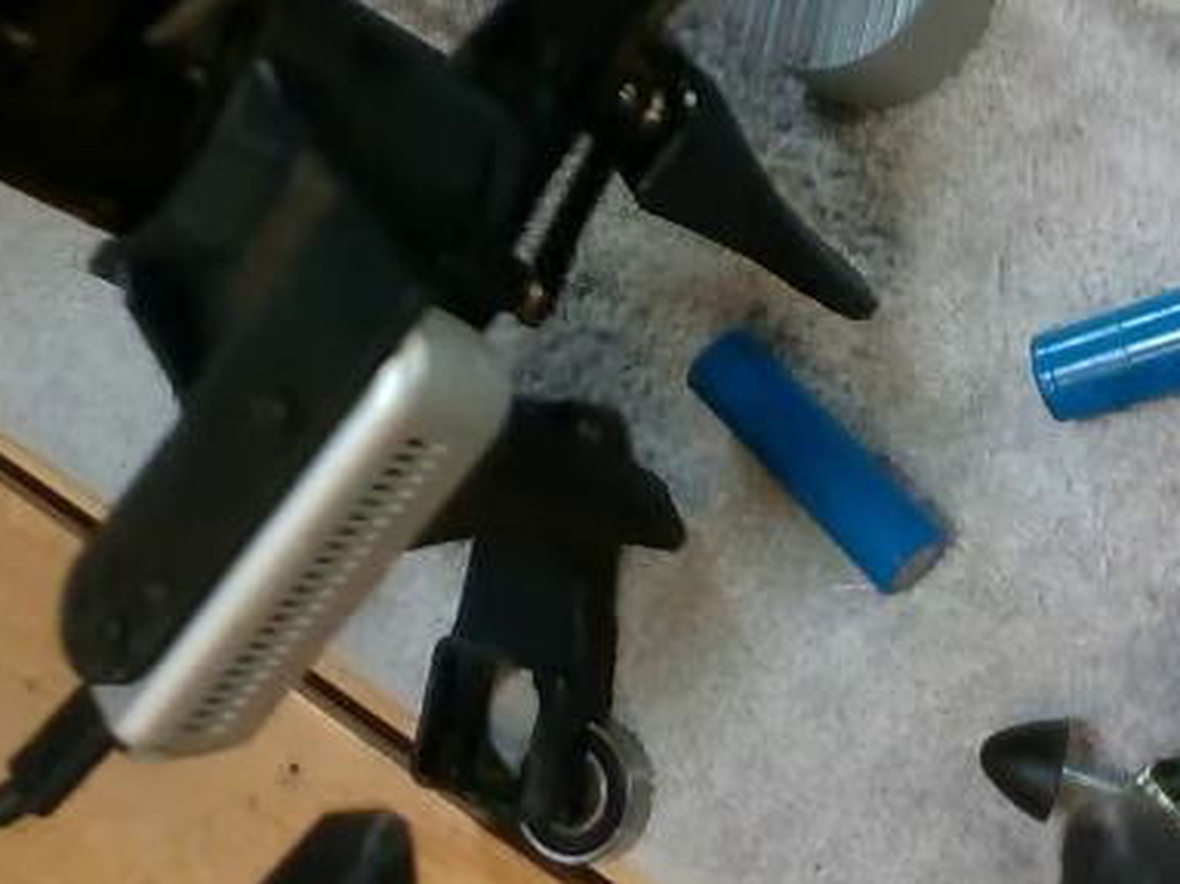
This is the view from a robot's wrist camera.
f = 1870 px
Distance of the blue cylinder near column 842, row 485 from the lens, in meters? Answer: About 0.377 meters.
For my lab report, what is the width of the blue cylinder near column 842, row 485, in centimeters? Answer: About 1.6 centimeters.
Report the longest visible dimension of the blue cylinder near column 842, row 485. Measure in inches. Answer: About 2.6 inches.
